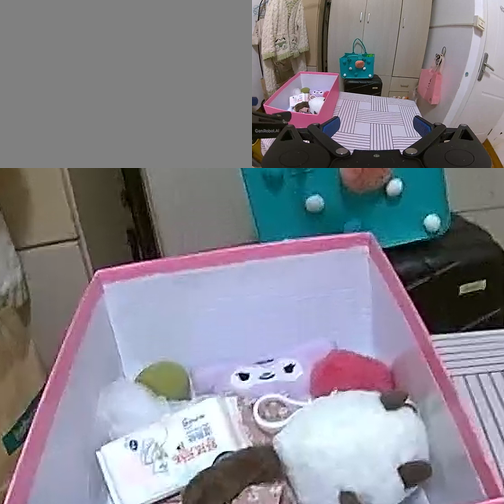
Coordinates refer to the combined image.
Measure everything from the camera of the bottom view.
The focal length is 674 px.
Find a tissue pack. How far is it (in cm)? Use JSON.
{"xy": [167, 453], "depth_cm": 37.8}
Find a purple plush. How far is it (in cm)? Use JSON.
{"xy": [261, 372], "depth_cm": 46.2}
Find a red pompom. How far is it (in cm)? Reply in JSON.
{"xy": [351, 372], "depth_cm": 43.8}
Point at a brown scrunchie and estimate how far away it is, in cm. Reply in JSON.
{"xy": [235, 489], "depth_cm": 35.8}
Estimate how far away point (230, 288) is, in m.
0.483
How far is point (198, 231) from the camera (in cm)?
116.0
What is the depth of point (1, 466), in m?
1.097
